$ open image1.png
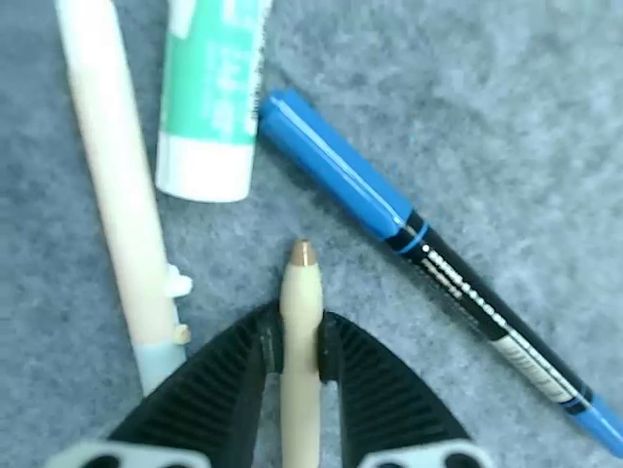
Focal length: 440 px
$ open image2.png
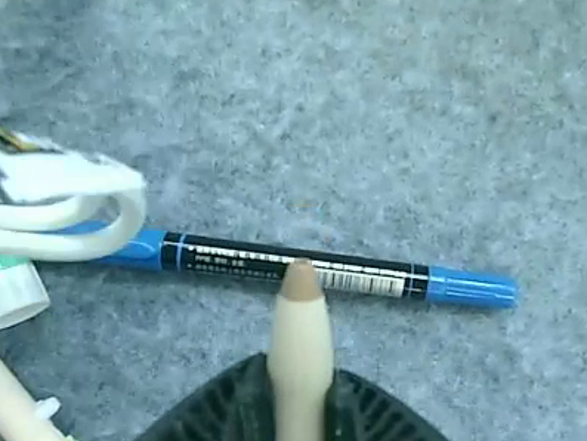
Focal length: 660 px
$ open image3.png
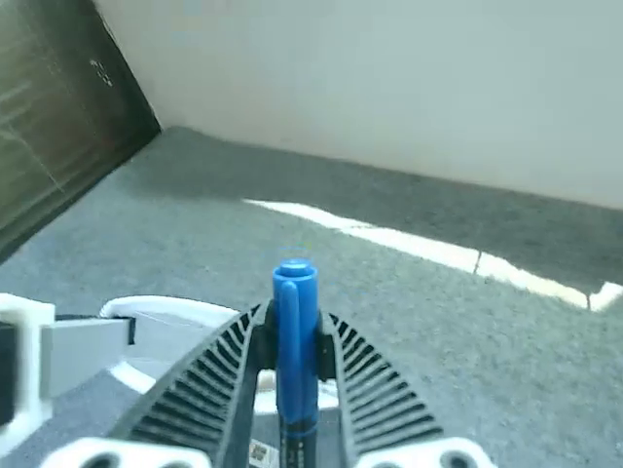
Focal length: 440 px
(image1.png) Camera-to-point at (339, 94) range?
10.1 cm
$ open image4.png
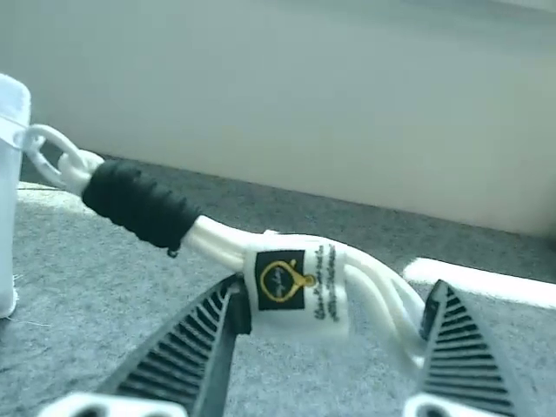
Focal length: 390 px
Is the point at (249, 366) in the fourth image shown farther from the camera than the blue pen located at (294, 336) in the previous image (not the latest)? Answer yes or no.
Yes
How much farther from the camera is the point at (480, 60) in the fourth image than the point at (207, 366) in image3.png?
29.7 cm
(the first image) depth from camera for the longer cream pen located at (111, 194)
10.0 cm
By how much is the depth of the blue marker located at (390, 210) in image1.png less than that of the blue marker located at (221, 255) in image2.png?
8.9 cm
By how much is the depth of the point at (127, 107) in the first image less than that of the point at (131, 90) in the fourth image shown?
36.9 cm
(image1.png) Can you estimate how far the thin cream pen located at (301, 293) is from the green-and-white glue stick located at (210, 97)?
5.0 cm
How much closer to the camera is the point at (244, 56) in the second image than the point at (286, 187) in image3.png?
38.9 cm
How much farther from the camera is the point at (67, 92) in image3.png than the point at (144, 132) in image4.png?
17.1 cm
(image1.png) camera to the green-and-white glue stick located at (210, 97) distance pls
8.3 cm
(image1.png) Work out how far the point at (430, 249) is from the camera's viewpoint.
10.2 cm
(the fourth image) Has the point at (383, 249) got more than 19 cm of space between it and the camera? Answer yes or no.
Yes
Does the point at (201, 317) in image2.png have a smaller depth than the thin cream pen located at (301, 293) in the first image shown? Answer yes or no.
No
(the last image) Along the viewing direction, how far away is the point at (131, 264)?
34.1 cm
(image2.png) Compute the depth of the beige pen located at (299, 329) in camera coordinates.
10.9 cm
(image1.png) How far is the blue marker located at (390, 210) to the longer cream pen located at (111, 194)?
6.3 cm
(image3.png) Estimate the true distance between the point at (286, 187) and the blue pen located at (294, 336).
48.5 cm
